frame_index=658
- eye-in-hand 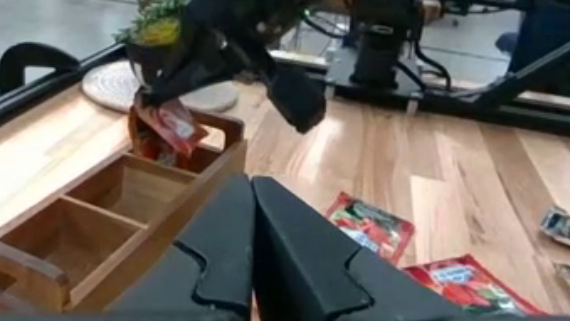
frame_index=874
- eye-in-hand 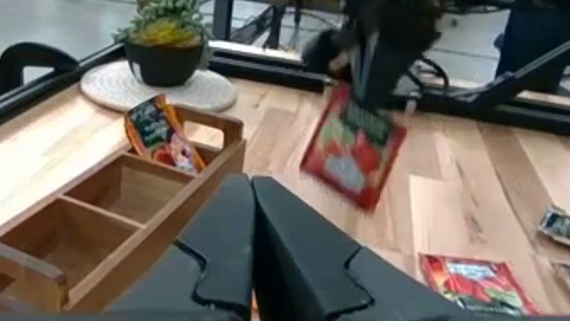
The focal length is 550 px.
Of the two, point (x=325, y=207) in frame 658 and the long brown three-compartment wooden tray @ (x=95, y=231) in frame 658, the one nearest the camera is the long brown three-compartment wooden tray @ (x=95, y=231) in frame 658.
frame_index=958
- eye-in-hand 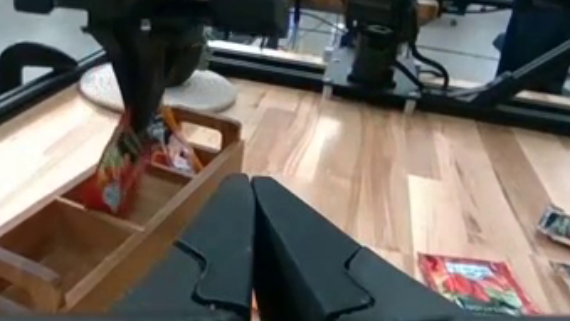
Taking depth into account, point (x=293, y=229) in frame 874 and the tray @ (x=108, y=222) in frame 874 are 28.7 centimetres apart.
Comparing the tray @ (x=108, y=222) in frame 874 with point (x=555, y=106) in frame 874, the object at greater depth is point (x=555, y=106) in frame 874.
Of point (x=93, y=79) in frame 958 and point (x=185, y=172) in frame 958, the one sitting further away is point (x=93, y=79) in frame 958.
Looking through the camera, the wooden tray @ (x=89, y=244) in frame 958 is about 35.0 centimetres away.
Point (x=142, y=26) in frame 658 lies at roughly 67.7 centimetres from the camera.
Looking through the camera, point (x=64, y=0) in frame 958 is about 29.1 centimetres away.
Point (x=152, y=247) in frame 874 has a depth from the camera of 34.1 centimetres.
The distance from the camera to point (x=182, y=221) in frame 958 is 38.2 centimetres.
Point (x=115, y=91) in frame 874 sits 65.2 centimetres from the camera.
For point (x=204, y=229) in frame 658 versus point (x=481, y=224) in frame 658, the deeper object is point (x=481, y=224) in frame 658.
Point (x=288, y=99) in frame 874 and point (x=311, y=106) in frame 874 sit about 3.4 centimetres from each other.
